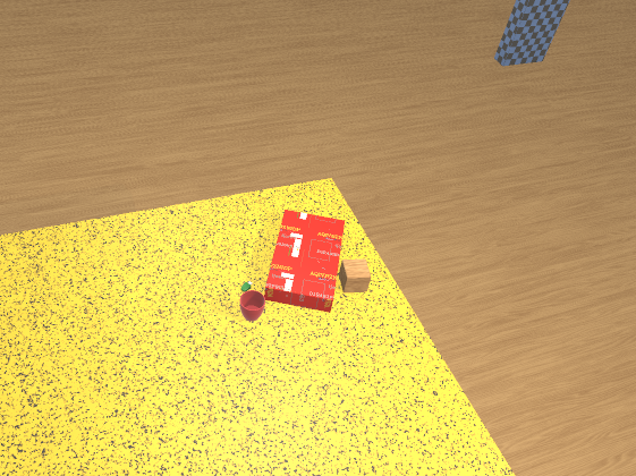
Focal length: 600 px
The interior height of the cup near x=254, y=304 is 3.6 centimeters.
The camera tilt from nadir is 45°.
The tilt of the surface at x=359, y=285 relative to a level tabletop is 90°.
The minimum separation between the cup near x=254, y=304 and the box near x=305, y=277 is 2.1 centimeters.
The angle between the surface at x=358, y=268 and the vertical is 90°.
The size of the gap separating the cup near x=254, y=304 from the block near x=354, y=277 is 16.5 centimeters.
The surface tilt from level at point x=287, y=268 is 0°.
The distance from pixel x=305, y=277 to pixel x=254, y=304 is 11.0 centimeters.
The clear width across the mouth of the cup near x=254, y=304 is 4.3 centimeters.
